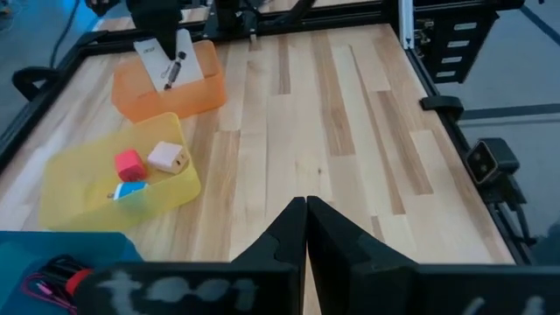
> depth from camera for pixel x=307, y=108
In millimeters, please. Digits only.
504
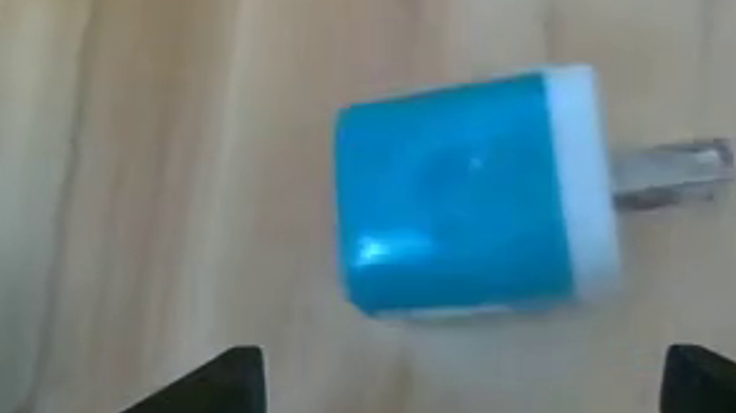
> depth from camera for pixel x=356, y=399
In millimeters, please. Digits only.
150
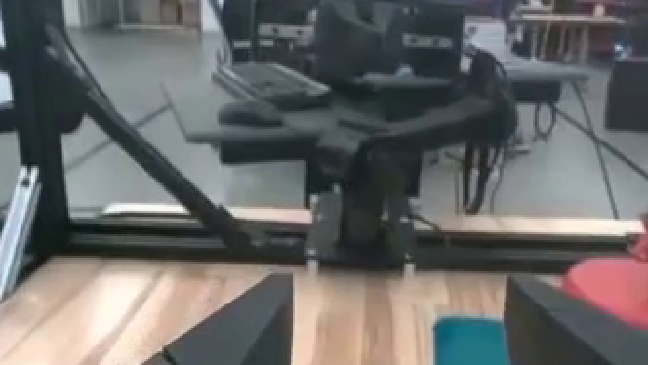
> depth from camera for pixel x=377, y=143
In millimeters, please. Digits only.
677
